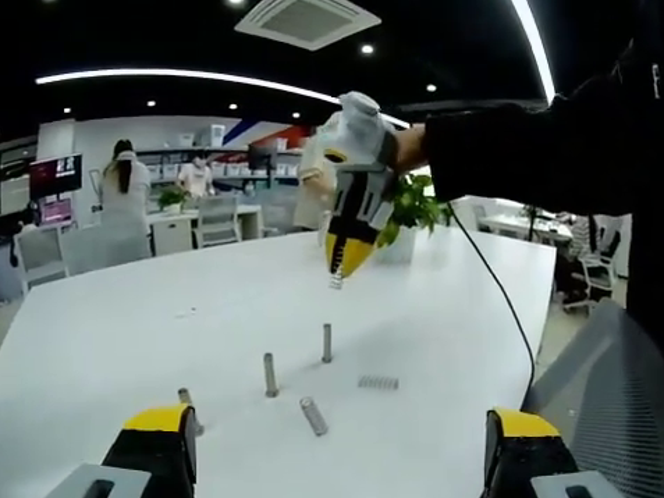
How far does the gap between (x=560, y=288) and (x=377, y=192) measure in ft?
10.813

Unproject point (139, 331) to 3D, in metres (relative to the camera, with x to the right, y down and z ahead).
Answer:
(-0.361, 0.144, 0.449)

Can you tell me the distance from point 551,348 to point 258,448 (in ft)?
7.970

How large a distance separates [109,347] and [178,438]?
0.475 meters

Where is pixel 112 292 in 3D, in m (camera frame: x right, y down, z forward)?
(-0.597, 0.101, 0.628)

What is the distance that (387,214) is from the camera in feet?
1.054

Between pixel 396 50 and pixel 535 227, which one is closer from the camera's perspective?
pixel 535 227

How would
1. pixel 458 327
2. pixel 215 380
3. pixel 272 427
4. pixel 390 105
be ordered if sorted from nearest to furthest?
pixel 272 427 < pixel 215 380 < pixel 458 327 < pixel 390 105

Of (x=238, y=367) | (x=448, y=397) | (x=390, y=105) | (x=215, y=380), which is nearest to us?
(x=448, y=397)

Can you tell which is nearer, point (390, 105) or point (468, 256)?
point (468, 256)

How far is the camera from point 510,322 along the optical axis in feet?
1.682

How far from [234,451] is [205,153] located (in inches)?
226.44

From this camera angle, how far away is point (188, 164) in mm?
4170

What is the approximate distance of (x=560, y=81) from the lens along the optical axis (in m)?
2.597

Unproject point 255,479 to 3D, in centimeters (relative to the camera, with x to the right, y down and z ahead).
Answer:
(-7.2, 20.3, 19.8)

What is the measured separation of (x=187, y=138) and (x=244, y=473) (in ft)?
18.880

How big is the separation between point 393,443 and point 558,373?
0.760ft

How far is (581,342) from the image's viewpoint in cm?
25.0

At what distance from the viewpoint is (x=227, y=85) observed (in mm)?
4466

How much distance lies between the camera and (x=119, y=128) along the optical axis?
3.909 m

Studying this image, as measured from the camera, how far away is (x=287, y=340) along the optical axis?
0.460m

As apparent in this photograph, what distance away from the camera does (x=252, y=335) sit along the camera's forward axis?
0.467m
